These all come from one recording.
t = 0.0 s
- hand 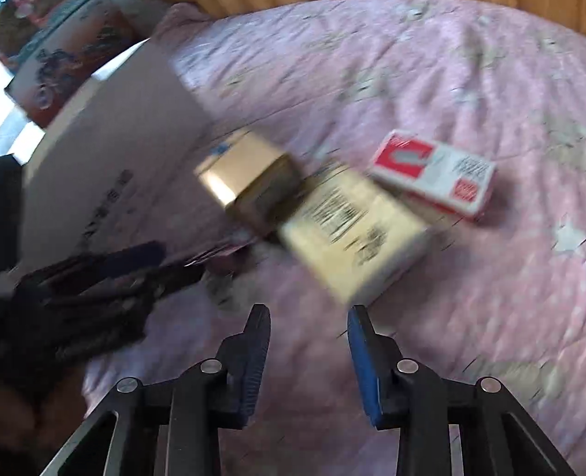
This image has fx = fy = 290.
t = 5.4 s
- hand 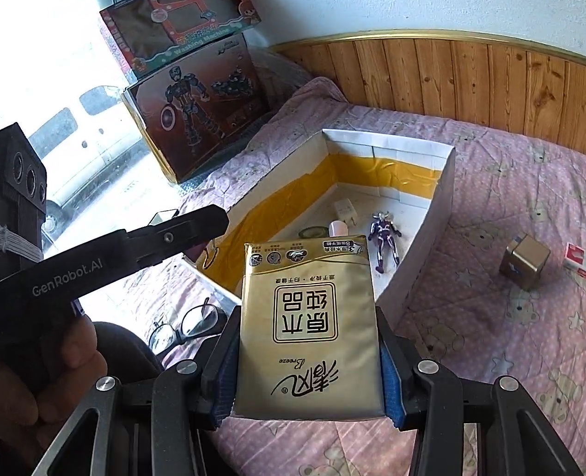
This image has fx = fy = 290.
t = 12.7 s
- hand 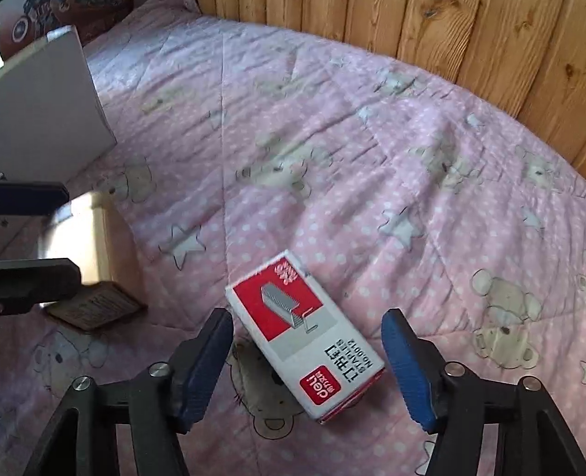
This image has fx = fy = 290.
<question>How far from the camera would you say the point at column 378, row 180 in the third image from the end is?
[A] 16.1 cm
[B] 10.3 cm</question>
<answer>A</answer>
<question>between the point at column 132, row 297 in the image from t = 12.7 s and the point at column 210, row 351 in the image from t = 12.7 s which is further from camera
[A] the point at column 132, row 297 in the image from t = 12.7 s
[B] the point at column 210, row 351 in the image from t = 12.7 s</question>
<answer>A</answer>
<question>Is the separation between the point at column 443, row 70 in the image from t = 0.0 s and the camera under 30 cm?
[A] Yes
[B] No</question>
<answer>A</answer>
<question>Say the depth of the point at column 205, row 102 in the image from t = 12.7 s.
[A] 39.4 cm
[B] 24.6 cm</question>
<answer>B</answer>
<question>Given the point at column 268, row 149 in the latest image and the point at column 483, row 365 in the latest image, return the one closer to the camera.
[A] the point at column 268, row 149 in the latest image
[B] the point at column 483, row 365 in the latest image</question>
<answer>B</answer>
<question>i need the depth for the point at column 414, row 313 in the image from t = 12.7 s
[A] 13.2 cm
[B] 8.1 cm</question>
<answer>A</answer>
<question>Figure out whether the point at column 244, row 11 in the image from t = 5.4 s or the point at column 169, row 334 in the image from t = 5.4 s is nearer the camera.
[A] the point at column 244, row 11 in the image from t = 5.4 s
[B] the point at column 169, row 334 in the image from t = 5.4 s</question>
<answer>B</answer>
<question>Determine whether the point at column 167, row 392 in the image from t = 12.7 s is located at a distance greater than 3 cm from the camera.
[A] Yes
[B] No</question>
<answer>A</answer>
